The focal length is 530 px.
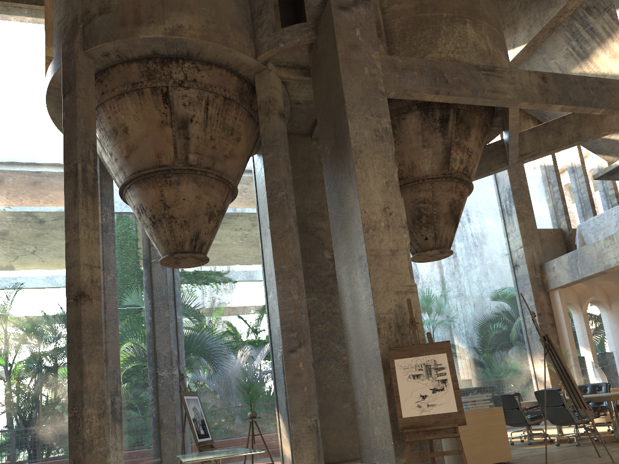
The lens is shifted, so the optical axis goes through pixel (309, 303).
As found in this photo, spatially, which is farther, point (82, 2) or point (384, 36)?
point (384, 36)

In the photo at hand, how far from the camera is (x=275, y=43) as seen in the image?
802 centimetres

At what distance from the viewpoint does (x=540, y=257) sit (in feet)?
45.5

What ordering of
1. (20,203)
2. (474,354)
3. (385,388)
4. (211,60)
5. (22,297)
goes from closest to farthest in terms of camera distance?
(385,388), (211,60), (22,297), (20,203), (474,354)

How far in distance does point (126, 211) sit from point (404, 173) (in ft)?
131

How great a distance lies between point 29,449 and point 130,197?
1249 inches

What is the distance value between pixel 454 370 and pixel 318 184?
589 centimetres

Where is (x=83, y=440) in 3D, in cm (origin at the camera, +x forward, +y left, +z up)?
(642, 274, -165)

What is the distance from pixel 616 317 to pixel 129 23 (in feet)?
43.5

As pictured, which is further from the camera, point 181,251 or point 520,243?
point 520,243

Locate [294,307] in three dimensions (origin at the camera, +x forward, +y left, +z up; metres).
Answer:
(7.63, 0.21, -0.05)

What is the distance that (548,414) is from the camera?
27.5 feet

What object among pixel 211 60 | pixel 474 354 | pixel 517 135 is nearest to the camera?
pixel 211 60

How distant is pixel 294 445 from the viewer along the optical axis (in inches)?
289

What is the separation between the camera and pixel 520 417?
354 inches

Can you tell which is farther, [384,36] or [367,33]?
[384,36]

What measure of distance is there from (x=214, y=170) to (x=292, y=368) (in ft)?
11.5

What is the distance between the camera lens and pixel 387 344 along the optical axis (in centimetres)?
633

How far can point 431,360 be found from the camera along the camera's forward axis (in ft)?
19.3

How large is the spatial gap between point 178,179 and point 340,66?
3024mm

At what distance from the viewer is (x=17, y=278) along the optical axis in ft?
135

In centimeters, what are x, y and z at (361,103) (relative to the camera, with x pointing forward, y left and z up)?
(703, -69, 265)

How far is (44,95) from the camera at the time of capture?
24.2 m
